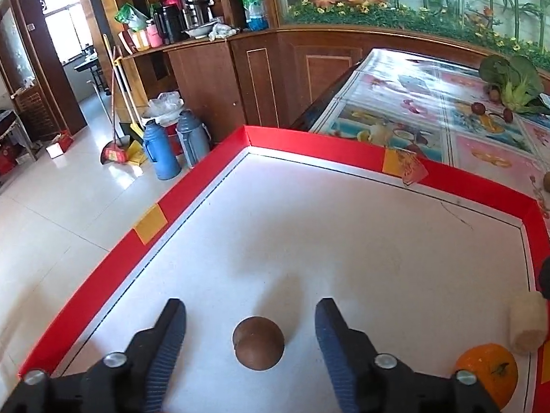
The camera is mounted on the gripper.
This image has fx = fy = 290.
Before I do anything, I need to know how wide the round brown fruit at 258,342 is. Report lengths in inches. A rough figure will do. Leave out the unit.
1

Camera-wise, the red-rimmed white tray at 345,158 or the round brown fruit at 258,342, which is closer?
round brown fruit

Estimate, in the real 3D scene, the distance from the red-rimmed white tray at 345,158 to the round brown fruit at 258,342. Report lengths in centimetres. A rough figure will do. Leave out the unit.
16

